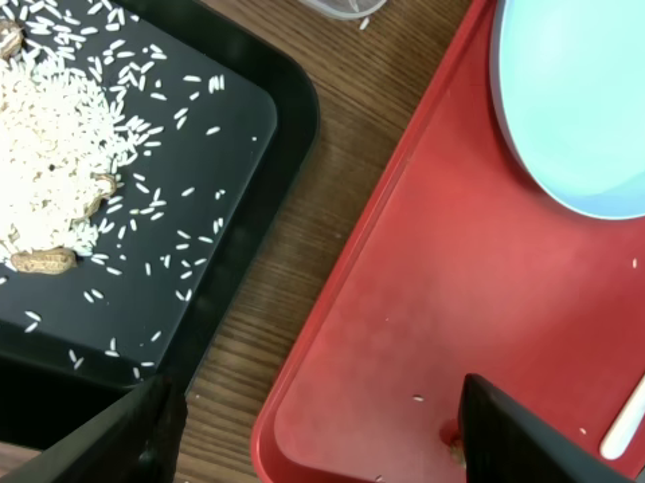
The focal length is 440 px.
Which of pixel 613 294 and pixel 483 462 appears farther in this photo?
pixel 613 294

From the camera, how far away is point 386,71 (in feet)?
0.700

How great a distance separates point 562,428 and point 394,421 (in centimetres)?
13.7

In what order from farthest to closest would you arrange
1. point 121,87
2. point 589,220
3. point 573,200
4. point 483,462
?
point 589,220 > point 573,200 > point 121,87 > point 483,462

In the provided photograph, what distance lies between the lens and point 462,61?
0.218 meters

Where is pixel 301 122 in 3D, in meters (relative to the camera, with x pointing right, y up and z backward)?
(-0.009, 0.050, -0.182)

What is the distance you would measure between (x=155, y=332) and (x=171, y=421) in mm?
137

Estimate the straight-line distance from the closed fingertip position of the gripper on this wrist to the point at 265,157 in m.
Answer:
0.134

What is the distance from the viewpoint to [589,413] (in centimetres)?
31.5

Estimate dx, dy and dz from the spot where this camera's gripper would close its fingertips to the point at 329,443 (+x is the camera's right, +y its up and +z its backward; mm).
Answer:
(6, -88, -167)

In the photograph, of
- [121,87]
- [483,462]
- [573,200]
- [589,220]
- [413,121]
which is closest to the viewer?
[483,462]

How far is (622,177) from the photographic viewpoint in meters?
0.259

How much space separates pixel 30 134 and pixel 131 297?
8.2 centimetres

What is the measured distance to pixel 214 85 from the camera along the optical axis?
0.630 feet

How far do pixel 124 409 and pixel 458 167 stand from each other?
0.672 ft

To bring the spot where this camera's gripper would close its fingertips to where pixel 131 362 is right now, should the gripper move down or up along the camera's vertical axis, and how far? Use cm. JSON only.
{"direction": "down", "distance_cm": 2.7}

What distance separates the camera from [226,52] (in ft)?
0.605

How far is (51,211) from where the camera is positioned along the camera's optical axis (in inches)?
7.25

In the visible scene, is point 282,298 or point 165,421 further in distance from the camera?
point 282,298

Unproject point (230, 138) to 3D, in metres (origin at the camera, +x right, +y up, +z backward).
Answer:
(-0.042, 0.047, -0.200)

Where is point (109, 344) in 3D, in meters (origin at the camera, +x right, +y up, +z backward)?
(-0.104, -0.050, -0.212)

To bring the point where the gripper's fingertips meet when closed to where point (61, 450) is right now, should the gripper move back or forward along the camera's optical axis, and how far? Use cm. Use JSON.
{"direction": "back", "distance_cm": 3.4}

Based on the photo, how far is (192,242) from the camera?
20.8 cm

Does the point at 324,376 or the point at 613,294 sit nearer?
the point at 324,376

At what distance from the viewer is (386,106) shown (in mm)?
218

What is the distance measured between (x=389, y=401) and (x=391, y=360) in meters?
0.029

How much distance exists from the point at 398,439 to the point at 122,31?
267mm
